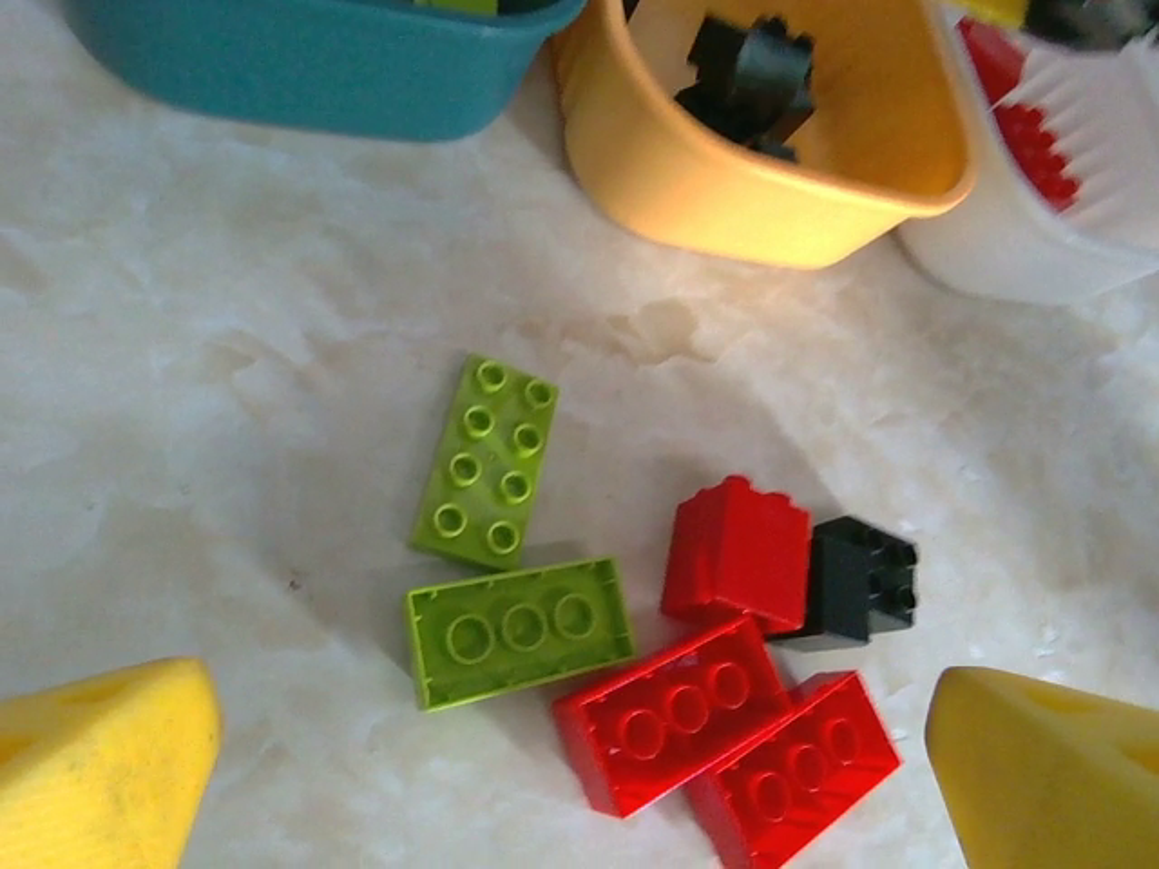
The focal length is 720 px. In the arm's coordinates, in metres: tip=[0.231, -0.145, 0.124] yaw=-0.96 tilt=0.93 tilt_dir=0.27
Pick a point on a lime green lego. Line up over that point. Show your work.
Lime green lego: at (504, 632)
Spot straight below the gripper: (396, 718)
Gap right in the picture ≈ 0.024 m
Gap up in the picture ≈ 0.022 m
Picture right, in the arm's axes = (cos(yaw), sin(yaw)) = (cos(-0.96), sin(-0.96)) = (0.574, -0.819)
Picture up, in the arm's axes = (-sin(yaw), cos(yaw)) = (0.819, 0.574)
Move = gap right · picture right + gap up · picture up = 0.024 · (0.574, -0.819) + 0.022 · (0.819, 0.574) = (0.032, -0.007) m
New position = tip + move = (0.231, -0.145) + (0.032, -0.007) = (0.263, -0.152) m
Length of the move = √(0.032² + (-0.007)²) = 0.033 m
Lined up before the move (within 0.02 m)? 0.033 ≥ 0.02, so no
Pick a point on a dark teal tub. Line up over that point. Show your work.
Dark teal tub: at (359, 67)
Spot straight below the gripper: (396, 718)
Gap right in the picture ≈ -0.037 m
Gap up in the picture ≈ 0.174 m
Picture right, in the arm's axes = (cos(yaw), sin(yaw)) = (cos(-0.96), sin(-0.96)) = (0.574, -0.819)
Picture up, in the arm's axes = (-sin(yaw), cos(yaw)) = (0.819, 0.574)
Move = gap right · picture right + gap up · picture up = -0.037 · (0.574, -0.819) + 0.174 · (0.819, 0.574) = (0.121, 0.130) m
New position = tip + move = (0.231, -0.145) + (0.121, 0.130) = (0.352, -0.015) m
Length of the move = √(0.121² + 0.130²) = 0.178 m
Lined up before the move (within 0.02 m)? 0.178 ≥ 0.02, so no
